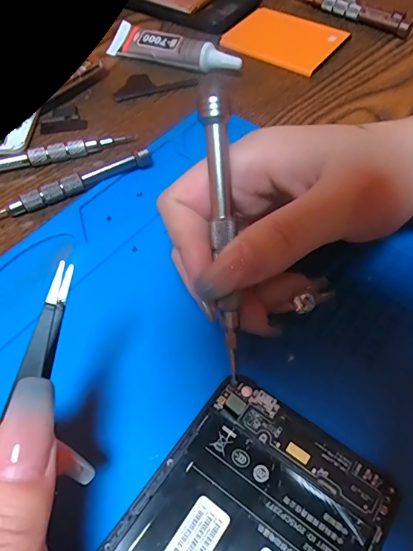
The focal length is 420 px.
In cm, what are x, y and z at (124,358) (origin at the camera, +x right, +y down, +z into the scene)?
(-3.5, 3.6, 17.9)

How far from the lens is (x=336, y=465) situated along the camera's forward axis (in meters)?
0.148

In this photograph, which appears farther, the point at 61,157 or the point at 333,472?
the point at 61,157

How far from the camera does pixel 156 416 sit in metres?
0.166

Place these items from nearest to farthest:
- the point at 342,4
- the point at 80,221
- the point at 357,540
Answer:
the point at 357,540 → the point at 80,221 → the point at 342,4

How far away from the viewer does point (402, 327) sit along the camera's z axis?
184 mm

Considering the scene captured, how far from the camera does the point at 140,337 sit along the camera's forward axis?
0.601 feet

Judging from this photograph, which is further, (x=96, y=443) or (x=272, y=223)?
(x=96, y=443)

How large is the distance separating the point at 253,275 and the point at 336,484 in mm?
79

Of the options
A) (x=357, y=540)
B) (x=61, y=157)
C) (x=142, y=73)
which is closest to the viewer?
(x=357, y=540)

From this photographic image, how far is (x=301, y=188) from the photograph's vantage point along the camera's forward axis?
0.491 feet

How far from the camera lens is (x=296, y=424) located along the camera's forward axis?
15.7cm

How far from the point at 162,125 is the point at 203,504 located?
21.8cm

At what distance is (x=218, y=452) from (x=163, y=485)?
0.87 inches

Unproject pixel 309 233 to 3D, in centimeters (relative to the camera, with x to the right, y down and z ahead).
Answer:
(3.4, -1.4, 13.6)

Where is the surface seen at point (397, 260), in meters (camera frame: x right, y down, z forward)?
(0.093, -0.007, 0.203)

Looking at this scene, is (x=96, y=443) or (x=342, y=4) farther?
(x=342, y=4)

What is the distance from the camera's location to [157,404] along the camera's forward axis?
0.169 m

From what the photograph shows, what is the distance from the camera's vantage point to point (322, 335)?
18.1 cm

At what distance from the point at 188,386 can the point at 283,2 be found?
34.8 cm

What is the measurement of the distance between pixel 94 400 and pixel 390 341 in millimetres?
128

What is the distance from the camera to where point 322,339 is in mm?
180

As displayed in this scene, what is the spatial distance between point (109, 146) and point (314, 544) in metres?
0.228
